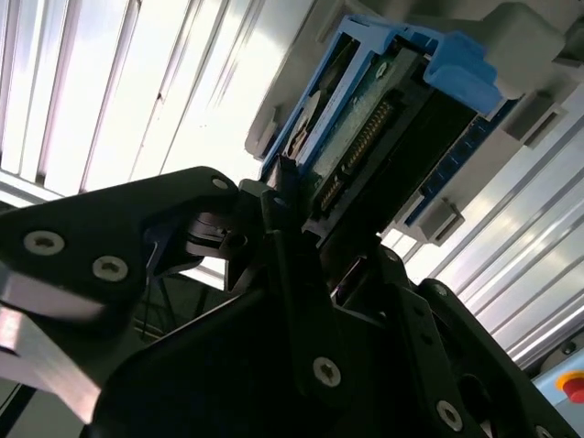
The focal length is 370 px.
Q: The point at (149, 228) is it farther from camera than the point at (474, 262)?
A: no
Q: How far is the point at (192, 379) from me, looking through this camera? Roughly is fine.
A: 6 centimeters
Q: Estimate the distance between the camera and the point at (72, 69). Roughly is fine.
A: 29 centimeters
